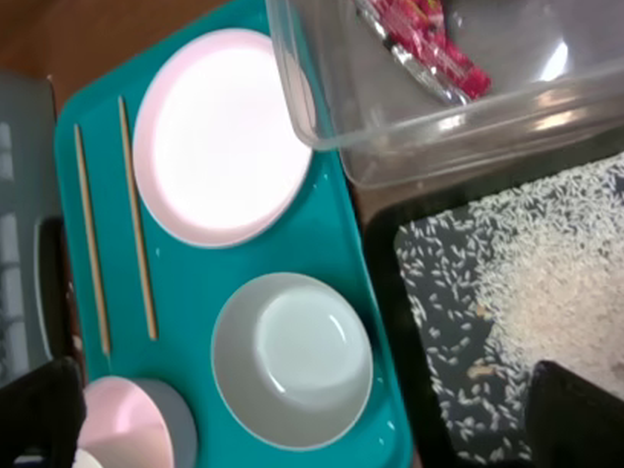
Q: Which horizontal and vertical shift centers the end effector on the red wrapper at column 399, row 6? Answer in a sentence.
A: The alignment correction needed for the red wrapper at column 399, row 6 in the gripper's own frame is 6.6 cm to the right and 5.4 cm up.
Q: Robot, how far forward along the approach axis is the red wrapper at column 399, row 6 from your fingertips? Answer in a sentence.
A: Moving straight along its axis, the tool tip reaches the level of the red wrapper at column 399, row 6 after 29.5 cm.
